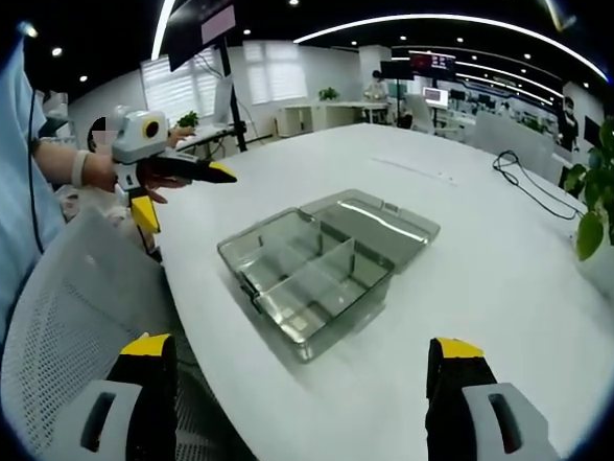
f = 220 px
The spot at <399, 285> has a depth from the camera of 9in.
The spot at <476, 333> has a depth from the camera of 6in.
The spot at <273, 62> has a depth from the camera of 155in.
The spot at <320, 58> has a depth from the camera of 171in.
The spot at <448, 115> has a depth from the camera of 83in.
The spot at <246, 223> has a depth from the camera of 14in.
